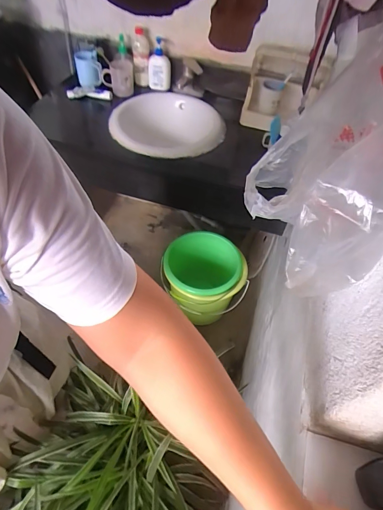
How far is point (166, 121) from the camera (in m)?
1.166
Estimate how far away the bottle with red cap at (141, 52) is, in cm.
129.8
